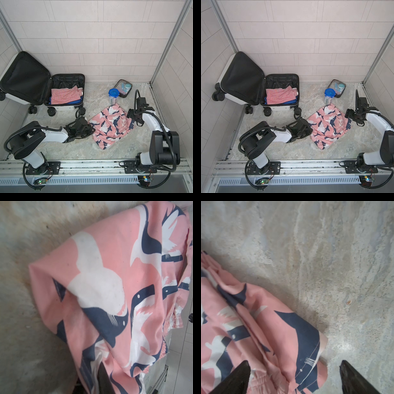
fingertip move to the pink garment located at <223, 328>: 81 millimetres left; 5 millimetres up; 44 millimetres forward
